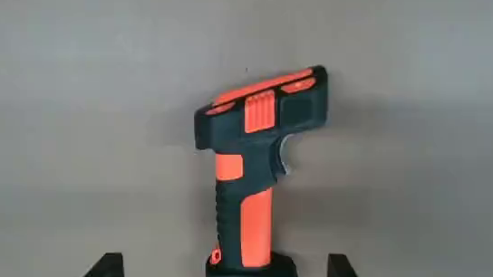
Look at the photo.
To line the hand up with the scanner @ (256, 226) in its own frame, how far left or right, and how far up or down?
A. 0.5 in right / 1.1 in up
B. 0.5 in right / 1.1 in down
B.
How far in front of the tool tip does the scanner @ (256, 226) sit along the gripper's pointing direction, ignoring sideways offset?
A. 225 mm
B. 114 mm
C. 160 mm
B.
